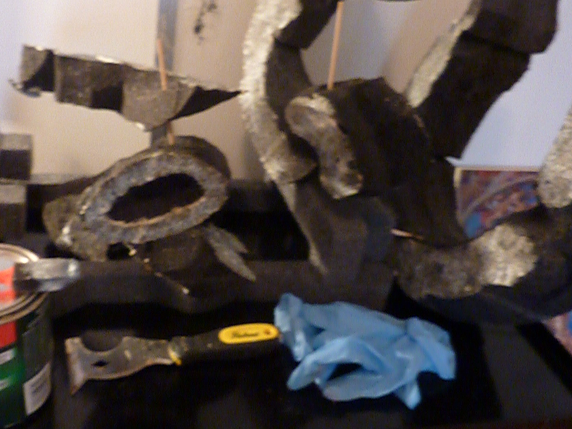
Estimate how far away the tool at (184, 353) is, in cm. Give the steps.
Edges: (67, 365), (279, 339)
Real size parallel to the image plane: about 20.9 cm
Size in pixels = sqrt((279 - 67)^2 + (365 - 339)^2) = 214 px
Focal length: about 600 px
Depth = focal length * real size / size in pixels = 600 * 20.9 / 214 = 58.6 cm
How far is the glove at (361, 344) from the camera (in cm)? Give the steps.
Edges: (280, 339), (456, 367)
Real size parallel to the image plane: about 18.0 cm
Size in pixels = sqrt((456 - 280)^2 + (367 - 339)^2) = 178 px
Depth = focal length * real size / size in pixels = 600 * 18.0 / 178 = 60.7 cm
